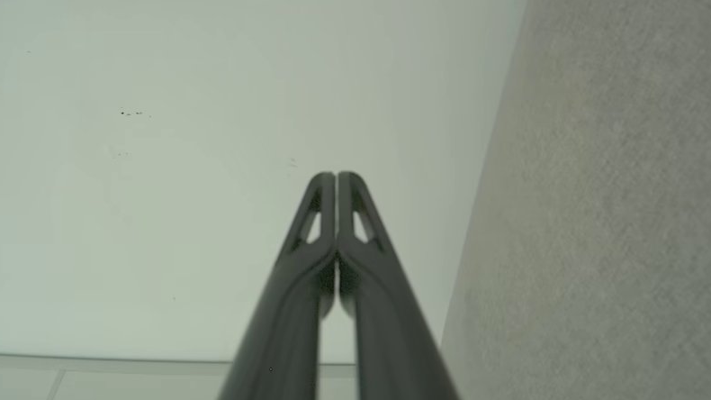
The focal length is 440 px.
Q1. I wonder if the point at [129, 218] is further away from the camera than the point at [681, 387].
1. Yes
2. No
A1. 1. Yes

Q2. Let me know the depth of the point at [598, 364].
1. 15.0 in
2. 6.6 in
3. 10.0 in
4. 22.5 in
A2. 3. 10.0 in

Q3. In this picture, how far from the camera is the point at [647, 321]?
1. 4.8 in
2. 26.1 in
3. 8.4 in
4. 14.8 in
A3. 3. 8.4 in

Q4. What's the depth to the point at [368, 159]?
1. 49.8 in
2. 87.7 in
3. 16.0 in
4. 28.2 in
A4. 4. 28.2 in

Q5. Determine the distance from the point at [368, 159] to the point at [560, 139].
1. 9.2 in
2. 17.6 in
A5. 2. 17.6 in

Q6. Guess how far the point at [560, 139] is from the lens.
1. 18.1 in
2. 7.0 in
3. 11.2 in
A6. 3. 11.2 in

